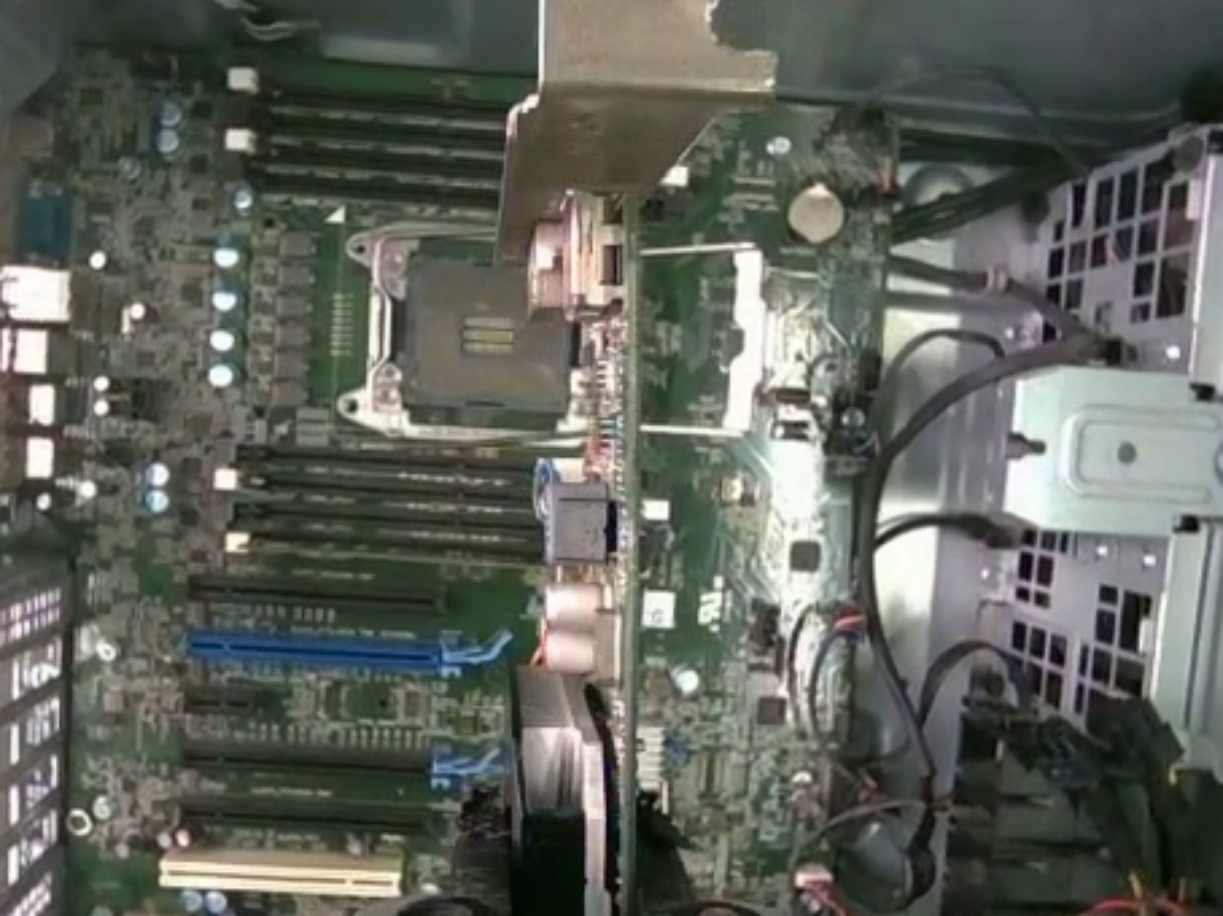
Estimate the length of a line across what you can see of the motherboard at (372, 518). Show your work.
Physical size ≈ 29.1 cm
Edge pixels: (35, 504), (850, 539)
Size in pixels = √((850 − 35)² + (539 − 504)²) = 816 px
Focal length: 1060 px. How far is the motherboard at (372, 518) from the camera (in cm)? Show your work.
Distance = focal length × physical size / size in pixels = 1060 × 29.1 / 816 = 37.8 cm
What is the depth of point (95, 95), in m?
0.37
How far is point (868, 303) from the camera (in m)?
0.38
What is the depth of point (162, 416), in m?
0.38
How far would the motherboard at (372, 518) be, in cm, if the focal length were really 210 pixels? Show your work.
Distance = focal length × physical size / size in pixels = 210 × 29.1 / 816 = 7.5 cm
